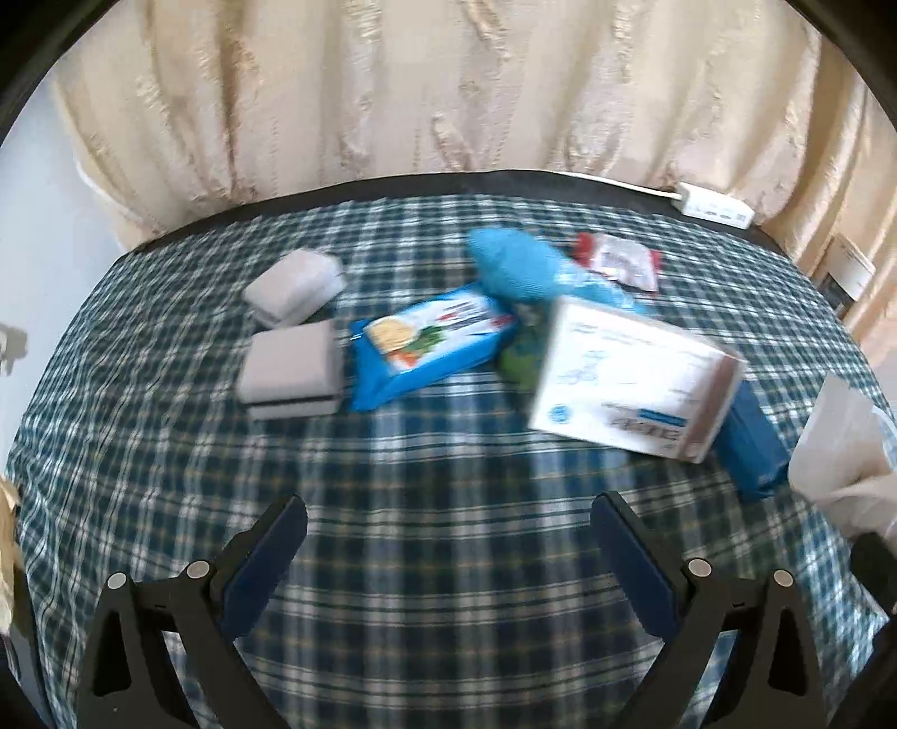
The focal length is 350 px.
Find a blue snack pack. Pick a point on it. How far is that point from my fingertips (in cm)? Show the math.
Where the fingertips would meet: at (450, 484), depth ≈ 13.1 cm
Blue snack pack: at (431, 340), depth ≈ 18.1 cm
Ahead = object depth − fingertip depth = 18.1 − 13.1 = 5.0 cm
Right of the fingertips ≈ -1.0 cm
Down from the fingertips ≈ -6.3 cm
Total distance = √(ahead² + right² + down²) = √(5.0² + (-1.0)² + (-6.3)²) = 8.1 cm
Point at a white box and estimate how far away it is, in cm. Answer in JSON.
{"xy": [621, 381], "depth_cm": 14.3}
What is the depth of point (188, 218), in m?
0.341
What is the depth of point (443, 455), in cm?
16.4
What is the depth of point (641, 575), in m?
0.069
